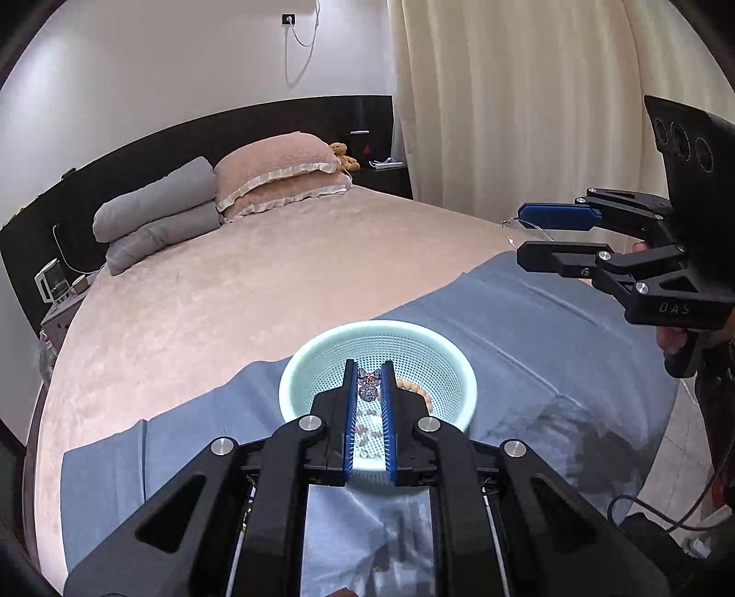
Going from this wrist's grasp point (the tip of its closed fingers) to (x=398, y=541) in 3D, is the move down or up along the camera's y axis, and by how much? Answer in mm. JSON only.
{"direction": "down", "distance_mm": 192}

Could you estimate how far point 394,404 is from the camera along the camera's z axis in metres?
0.091

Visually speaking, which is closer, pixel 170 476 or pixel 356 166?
pixel 170 476

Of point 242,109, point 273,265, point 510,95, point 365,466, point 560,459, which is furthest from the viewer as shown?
point 242,109

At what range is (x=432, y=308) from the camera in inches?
19.36

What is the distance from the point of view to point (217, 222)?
109.0 cm

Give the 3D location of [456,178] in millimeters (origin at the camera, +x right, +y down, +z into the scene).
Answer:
(499, -675, 1438)

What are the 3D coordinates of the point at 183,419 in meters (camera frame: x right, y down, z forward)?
(-0.262, 0.172, 0.313)

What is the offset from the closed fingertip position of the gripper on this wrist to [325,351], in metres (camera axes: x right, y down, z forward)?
(-0.051, 0.029, 0.209)

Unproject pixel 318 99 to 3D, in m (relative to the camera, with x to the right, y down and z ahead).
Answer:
(-0.310, -1.261, 1.447)

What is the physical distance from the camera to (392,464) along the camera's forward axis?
68mm

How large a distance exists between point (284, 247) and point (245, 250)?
0.138m

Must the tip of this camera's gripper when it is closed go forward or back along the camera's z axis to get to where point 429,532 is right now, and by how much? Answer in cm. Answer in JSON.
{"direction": "forward", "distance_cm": 6.6}

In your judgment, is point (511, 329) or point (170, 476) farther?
point (511, 329)

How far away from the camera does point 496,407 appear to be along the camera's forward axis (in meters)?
0.314

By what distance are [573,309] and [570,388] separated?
7.88 inches

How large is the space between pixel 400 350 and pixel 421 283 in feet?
0.766

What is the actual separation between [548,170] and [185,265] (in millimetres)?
1474

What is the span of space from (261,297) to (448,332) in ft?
1.246

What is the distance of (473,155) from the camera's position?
129.3cm

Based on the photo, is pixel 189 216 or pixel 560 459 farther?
pixel 189 216

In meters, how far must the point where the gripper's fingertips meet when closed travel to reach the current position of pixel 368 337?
0.234

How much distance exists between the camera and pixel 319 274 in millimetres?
633

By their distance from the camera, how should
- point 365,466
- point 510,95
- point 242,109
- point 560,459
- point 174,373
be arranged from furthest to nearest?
point 242,109
point 510,95
point 174,373
point 560,459
point 365,466

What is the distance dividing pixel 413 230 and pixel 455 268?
0.259 metres

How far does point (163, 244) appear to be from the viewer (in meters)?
0.966

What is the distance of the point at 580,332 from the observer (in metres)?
0.390
